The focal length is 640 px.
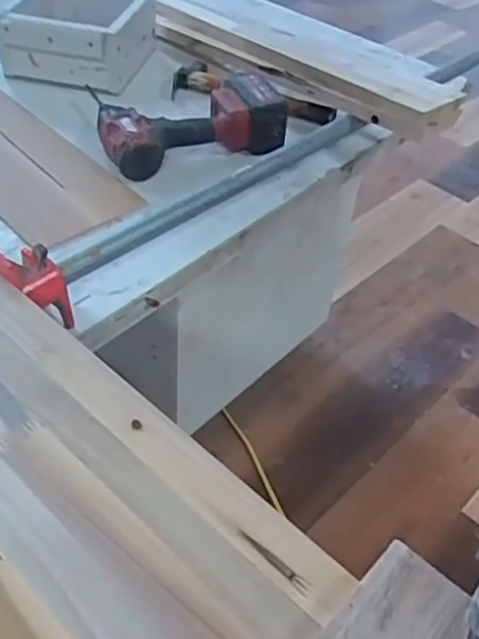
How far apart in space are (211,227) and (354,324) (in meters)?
0.962

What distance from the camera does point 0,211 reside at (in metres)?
0.780

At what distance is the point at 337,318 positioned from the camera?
167.8cm

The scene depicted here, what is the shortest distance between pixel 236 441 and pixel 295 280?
39.4cm

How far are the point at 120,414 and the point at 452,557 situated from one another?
1031mm

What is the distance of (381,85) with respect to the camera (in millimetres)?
888

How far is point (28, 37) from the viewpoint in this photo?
934 millimetres

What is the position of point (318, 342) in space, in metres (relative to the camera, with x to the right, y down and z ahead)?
(0.201, 0.058, 1.609)

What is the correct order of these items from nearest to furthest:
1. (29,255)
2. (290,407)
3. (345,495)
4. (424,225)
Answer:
(29,255)
(345,495)
(290,407)
(424,225)

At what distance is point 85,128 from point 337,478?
90.4 cm

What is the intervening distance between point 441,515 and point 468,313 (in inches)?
25.20

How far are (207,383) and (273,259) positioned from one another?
1.023ft

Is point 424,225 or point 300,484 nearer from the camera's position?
point 300,484

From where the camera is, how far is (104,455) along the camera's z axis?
1.493 feet

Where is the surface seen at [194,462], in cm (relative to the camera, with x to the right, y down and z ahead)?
(-3.3, 10.4, 45.7)

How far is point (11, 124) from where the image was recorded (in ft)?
2.993

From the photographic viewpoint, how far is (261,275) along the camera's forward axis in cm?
132.6

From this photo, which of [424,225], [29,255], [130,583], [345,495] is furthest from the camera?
[424,225]

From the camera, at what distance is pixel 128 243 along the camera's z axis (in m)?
0.674

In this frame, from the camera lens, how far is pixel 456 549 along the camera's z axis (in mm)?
1286

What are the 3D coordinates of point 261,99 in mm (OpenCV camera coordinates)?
(30, -297, 865)

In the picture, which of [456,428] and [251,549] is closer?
[251,549]
